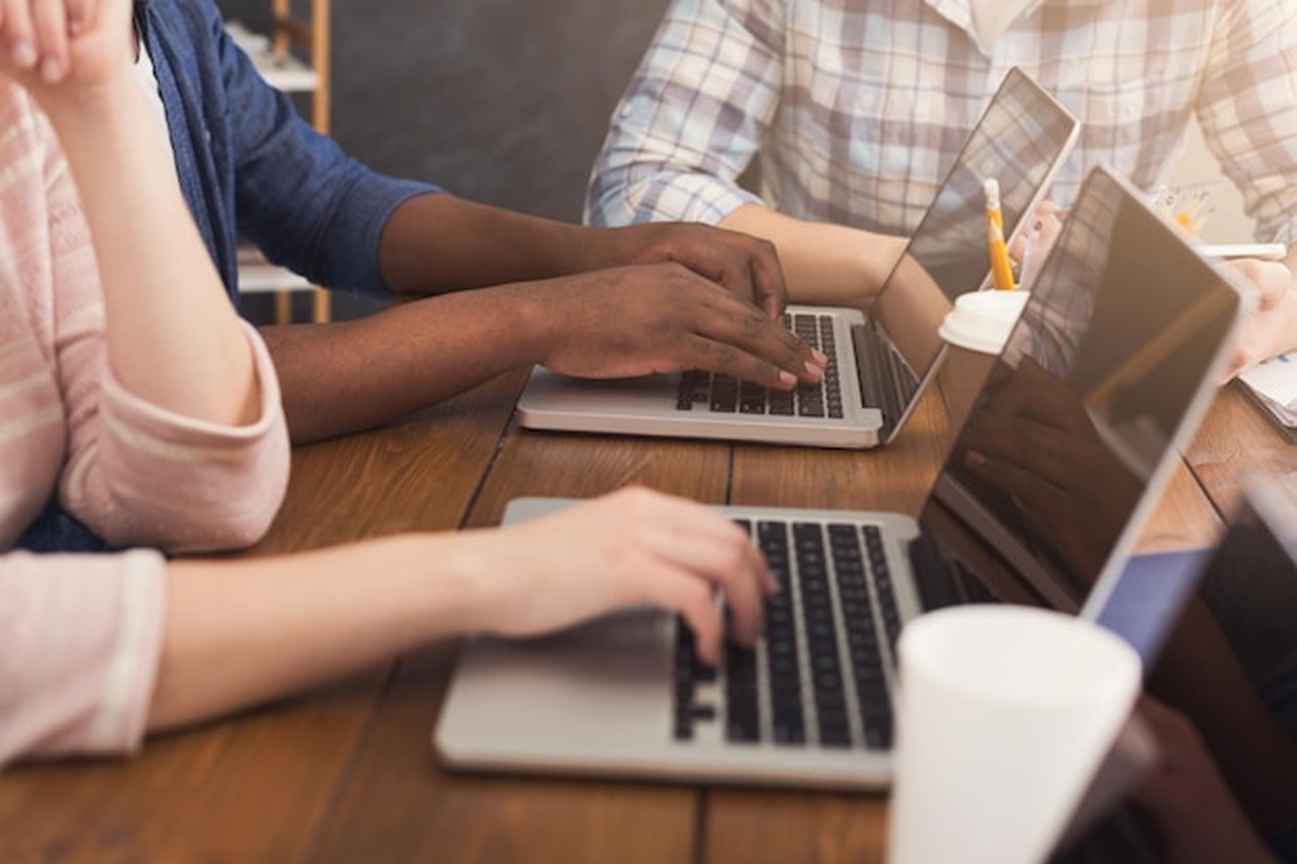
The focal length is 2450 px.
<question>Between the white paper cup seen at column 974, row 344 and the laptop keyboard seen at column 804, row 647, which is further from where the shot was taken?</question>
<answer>The white paper cup</answer>
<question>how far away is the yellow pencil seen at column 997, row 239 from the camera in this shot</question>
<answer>164 centimeters</answer>
